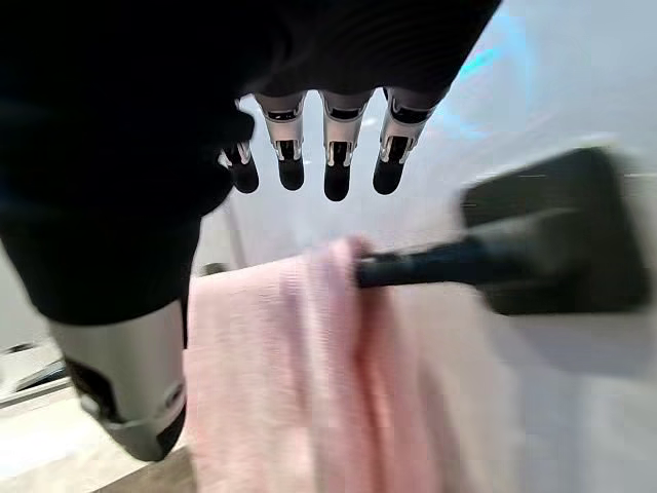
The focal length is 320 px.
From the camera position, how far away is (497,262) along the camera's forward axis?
127mm

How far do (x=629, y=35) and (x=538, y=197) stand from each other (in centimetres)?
8.1

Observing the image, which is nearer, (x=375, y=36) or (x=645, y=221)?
(x=375, y=36)

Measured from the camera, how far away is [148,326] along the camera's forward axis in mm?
63

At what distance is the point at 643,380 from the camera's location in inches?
4.64

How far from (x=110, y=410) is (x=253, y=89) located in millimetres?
71

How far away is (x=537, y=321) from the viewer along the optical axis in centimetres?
13.8

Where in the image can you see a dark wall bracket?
(558, 241)

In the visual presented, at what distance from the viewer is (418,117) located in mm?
127

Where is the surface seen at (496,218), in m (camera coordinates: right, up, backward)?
(0.091, 0.022, -0.160)

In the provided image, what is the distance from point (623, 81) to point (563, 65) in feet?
0.091

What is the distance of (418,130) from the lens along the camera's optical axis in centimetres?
13.7

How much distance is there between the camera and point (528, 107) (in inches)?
6.75

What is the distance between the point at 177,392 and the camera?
0.251ft

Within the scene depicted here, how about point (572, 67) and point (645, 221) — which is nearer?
point (645, 221)

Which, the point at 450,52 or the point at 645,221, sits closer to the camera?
the point at 450,52

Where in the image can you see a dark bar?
(441, 265)

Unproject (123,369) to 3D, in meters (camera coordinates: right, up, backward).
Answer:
(-0.037, -0.021, -0.064)
